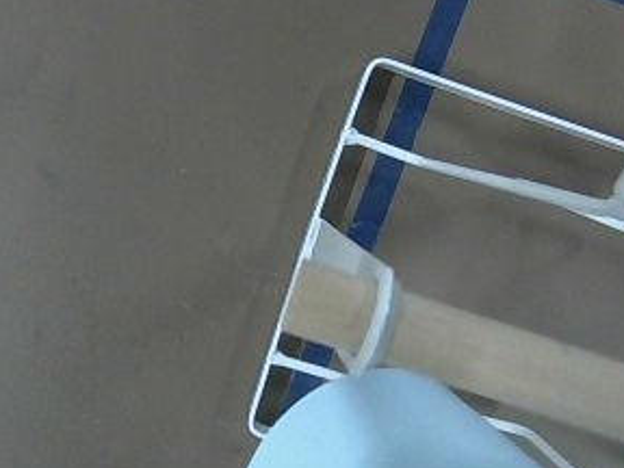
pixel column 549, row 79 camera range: 0.346 m
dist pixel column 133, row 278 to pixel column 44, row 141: 0.055 m
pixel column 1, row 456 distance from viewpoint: 0.343 m
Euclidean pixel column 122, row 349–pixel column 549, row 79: 0.171 m
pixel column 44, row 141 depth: 0.338 m
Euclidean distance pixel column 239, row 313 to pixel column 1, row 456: 0.098 m
